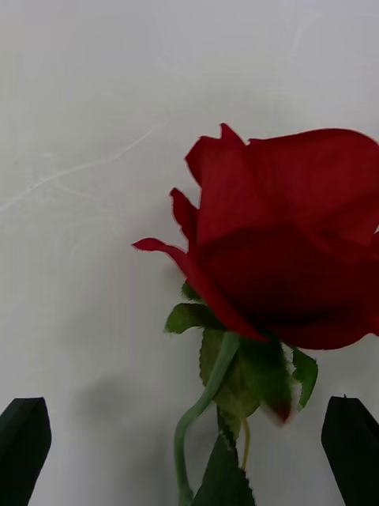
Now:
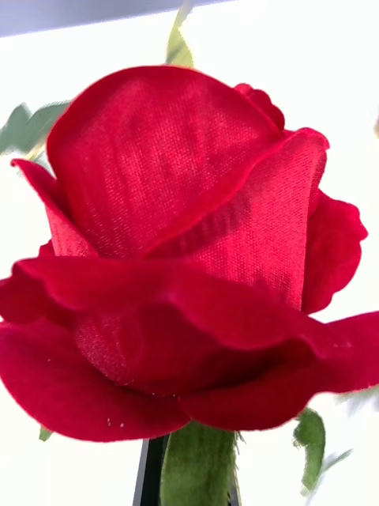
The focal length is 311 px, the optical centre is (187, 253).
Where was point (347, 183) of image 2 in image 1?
out of view
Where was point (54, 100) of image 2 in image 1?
out of view
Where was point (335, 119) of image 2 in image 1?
out of view
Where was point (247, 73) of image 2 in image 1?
out of view
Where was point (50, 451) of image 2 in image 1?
out of view
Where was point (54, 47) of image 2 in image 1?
out of view
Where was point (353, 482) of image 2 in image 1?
out of view
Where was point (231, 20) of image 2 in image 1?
out of view
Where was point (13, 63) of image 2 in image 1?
out of view
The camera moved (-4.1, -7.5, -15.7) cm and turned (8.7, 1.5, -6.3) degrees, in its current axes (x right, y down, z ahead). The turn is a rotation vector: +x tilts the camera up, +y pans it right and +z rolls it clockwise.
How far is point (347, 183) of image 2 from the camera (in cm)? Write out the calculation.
In image 1: out of view, so can't triangulate
Depth by eye ≈ 34.9 cm
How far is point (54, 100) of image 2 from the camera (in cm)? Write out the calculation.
In image 1: out of view, so can't triangulate
Depth by eye ≈ 30.8 cm
